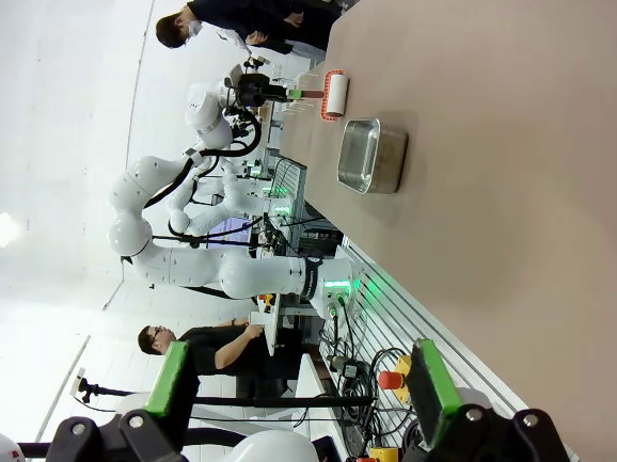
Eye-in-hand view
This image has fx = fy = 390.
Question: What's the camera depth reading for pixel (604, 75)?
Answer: Approx. 24.7 cm

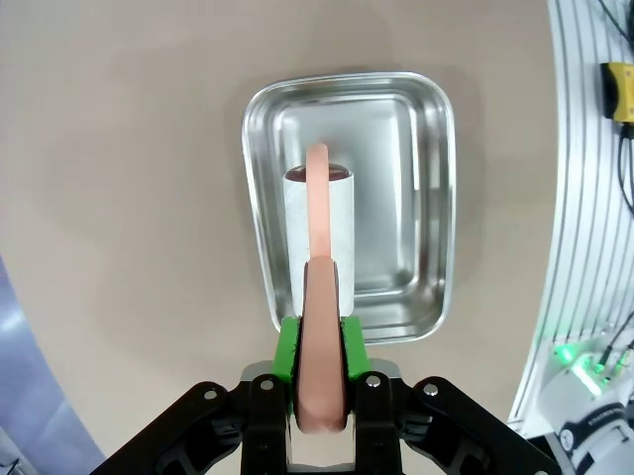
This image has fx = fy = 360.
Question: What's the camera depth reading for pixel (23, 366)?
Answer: Approx. 160.4 cm

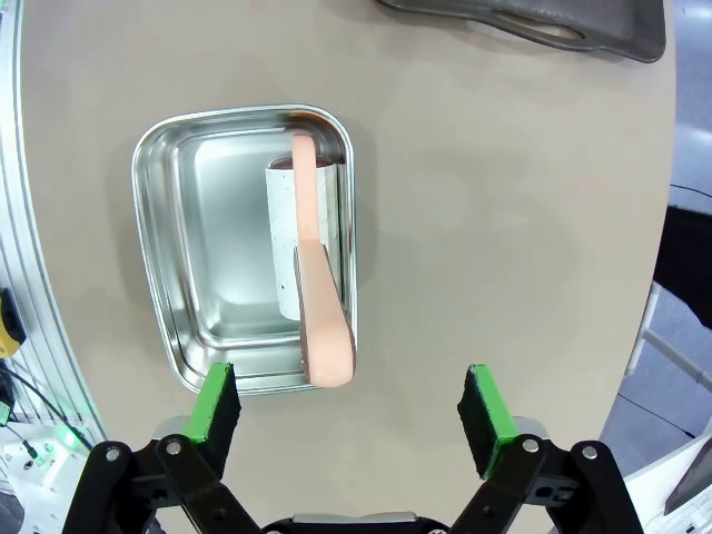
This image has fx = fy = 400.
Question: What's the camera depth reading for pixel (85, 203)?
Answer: Approx. 25.0 cm

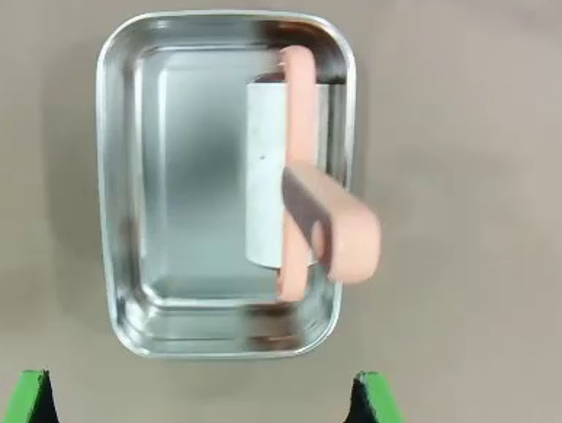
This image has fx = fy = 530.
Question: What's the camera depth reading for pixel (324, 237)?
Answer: Approx. 17.0 cm

